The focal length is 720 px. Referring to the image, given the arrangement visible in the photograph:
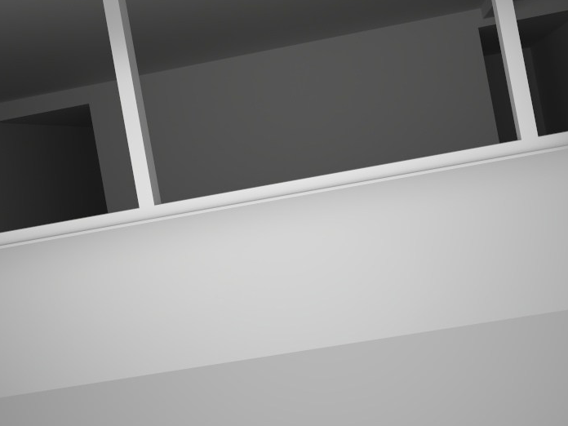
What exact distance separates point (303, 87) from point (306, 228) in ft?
18.2

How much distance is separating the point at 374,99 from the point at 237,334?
564 cm

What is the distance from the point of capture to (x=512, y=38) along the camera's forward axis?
11.1 ft

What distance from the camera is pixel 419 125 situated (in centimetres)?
903

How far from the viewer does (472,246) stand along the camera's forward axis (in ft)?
12.5

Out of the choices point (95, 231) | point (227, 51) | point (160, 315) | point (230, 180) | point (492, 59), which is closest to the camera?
point (95, 231)

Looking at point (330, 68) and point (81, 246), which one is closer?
point (81, 246)

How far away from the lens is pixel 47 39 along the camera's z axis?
6500mm

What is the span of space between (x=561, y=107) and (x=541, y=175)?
808 centimetres

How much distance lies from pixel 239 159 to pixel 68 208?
376 centimetres

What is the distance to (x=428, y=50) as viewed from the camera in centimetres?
892

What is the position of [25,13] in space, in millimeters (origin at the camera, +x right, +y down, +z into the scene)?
(-1976, -1525, 5482)

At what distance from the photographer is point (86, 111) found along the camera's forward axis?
10.5 m

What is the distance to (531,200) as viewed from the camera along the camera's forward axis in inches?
148

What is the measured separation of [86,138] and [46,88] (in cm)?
359

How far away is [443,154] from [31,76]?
6.12 m

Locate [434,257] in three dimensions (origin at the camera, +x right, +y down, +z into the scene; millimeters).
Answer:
(806, 238, 3854)

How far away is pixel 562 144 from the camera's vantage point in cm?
339

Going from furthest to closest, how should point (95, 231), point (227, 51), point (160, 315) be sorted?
1. point (227, 51)
2. point (160, 315)
3. point (95, 231)

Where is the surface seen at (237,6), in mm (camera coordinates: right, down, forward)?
(-432, -1877, 6445)

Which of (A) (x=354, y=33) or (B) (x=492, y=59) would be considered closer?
(A) (x=354, y=33)

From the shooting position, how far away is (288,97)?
925 centimetres

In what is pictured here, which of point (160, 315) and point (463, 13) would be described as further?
point (463, 13)
